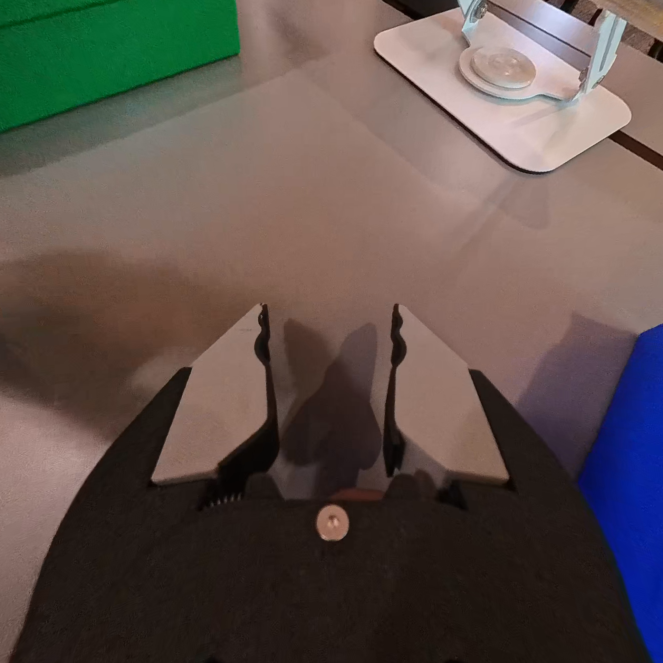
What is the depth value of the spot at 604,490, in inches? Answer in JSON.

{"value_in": 5.1}

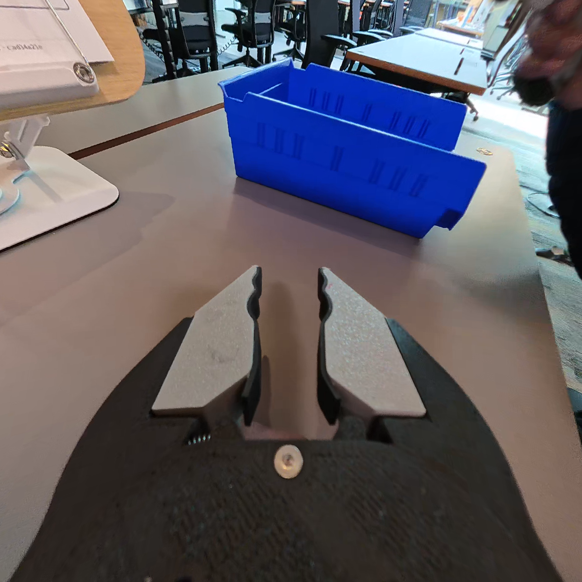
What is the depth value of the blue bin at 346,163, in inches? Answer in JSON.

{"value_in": 10.6}

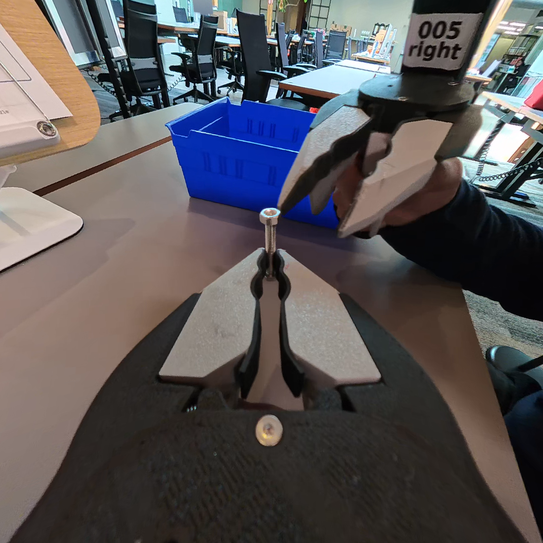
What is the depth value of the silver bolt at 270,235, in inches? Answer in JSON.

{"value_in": 4.9}

